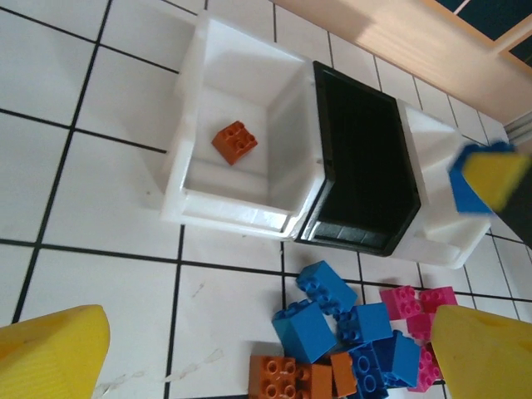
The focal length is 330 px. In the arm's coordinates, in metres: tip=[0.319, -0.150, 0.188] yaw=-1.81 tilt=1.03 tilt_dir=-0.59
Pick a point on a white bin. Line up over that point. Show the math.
White bin: at (237, 76)
Going straight down, the gripper lands at: (141, 349)
Offset right in the image ≈ 0.046 m
Offset up in the image ≈ 0.258 m
Image right, in the arm's axes = (cos(yaw), sin(yaw)) = (cos(-1.81), sin(-1.81)) = (-0.237, -0.972)
Image up, in the arm's axes = (-sin(yaw), cos(yaw)) = (0.972, -0.237)
Move = offset right × image right + offset up × image up = 0.046 × (-0.237, -0.972) + 0.258 × (0.972, -0.237) = (0.240, -0.106) m
Target = tip + move = (0.319, -0.150) + (0.240, -0.106) = (0.559, -0.256) m
Length of the move = √(0.240² + (-0.106)²) = 0.262 m
Lined up to begin with (within 0.02 m)? 0.262 ≥ 0.02, so no
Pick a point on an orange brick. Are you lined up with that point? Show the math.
Orange brick: at (314, 377)
Going straight down, the gripper lands at: (141, 349)
Offset right in the image ≈ 0.127 m
Offset up in the image ≈ -0.018 m
Image right, in the arm's axes = (cos(yaw), sin(yaw)) = (cos(-1.81), sin(-1.81)) = (-0.237, -0.972)
Image up, in the arm's axes = (-sin(yaw), cos(yaw)) = (0.972, -0.237)
Move = offset right × image right + offset up × image up = 0.127 × (-0.237, -0.972) + (-0.018) × (0.972, -0.237) = (-0.048, -0.119) m
Target = tip + move = (0.319, -0.150) + (-0.048, -0.119) = (0.271, -0.269) m
Length of the move = √((-0.048)² + (-0.119)²) = 0.128 m
Lined up (within 0.02 m)? 0.128 ≥ 0.02, so no
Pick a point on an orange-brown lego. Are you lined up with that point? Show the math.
Orange-brown lego: at (233, 141)
Going straight down, the gripper lands at: (141, 349)
Offset right in the image ≈ 0.051 m
Offset up in the image ≈ 0.184 m
Image right, in the arm's axes = (cos(yaw), sin(yaw)) = (cos(-1.81), sin(-1.81)) = (-0.237, -0.972)
Image up, in the arm's axes = (-sin(yaw), cos(yaw)) = (0.972, -0.237)
Move = offset right × image right + offset up × image up = 0.051 × (-0.237, -0.972) + 0.184 × (0.972, -0.237) = (0.167, -0.093) m
Target = tip + move = (0.319, -0.150) + (0.167, -0.093) = (0.486, -0.243) m
Length of the move = √(0.167² + (-0.093)²) = 0.191 m
Lined up (within 0.02 m)? 0.191 ≥ 0.02, so no
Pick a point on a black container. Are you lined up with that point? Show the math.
Black container: at (366, 205)
Going straight down, the gripper lands at: (141, 349)
Offset right in the image ≈ 0.222 m
Offset up in the image ≈ 0.158 m
Image right, in the arm's axes = (cos(yaw), sin(yaw)) = (cos(-1.81), sin(-1.81)) = (-0.237, -0.972)
Image up, in the arm's axes = (-sin(yaw), cos(yaw)) = (0.972, -0.237)
Move = offset right × image right + offset up × image up = 0.222 × (-0.237, -0.972) + 0.158 × (0.972, -0.237) = (0.101, -0.253) m
Target = tip + move = (0.319, -0.150) + (0.101, -0.253) = (0.420, -0.403) m
Length of the move = √(0.101² + (-0.253)²) = 0.272 m
Lined up (within 0.02 m)? 0.272 ≥ 0.02, so no
